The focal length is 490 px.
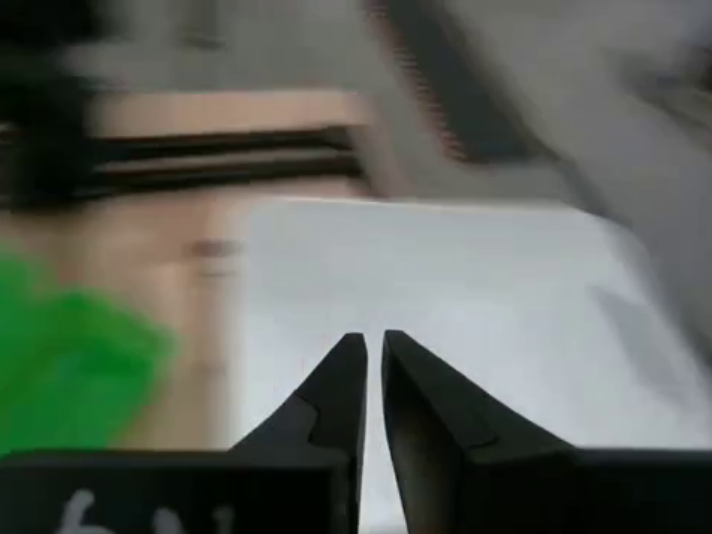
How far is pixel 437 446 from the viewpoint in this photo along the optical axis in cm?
6.6

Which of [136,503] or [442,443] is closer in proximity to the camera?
[136,503]

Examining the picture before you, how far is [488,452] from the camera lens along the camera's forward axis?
5.8 cm

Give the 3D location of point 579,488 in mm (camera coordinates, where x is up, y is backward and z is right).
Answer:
(-16, -36, 16)

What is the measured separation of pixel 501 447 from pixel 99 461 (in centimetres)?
4.6

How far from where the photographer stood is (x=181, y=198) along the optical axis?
47.4cm

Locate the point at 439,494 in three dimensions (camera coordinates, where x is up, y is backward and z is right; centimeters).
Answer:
(-3.1, -6.6, 1.1)

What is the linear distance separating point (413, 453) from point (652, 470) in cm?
4.7

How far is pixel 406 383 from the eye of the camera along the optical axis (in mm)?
82

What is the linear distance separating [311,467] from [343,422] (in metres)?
0.031

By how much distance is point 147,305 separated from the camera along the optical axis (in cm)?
40.7

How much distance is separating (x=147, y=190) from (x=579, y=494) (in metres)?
0.501

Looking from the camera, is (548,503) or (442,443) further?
(442,443)

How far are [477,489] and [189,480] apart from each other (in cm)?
3.4

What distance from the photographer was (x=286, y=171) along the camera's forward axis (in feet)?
1.709

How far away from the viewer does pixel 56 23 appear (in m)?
0.296

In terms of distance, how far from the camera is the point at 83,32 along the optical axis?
0.305m

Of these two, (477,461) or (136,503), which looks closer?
(136,503)

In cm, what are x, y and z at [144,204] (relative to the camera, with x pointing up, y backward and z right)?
(6.2, -46.4, -20.9)

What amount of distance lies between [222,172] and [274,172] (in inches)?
2.17

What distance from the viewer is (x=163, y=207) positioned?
0.465m
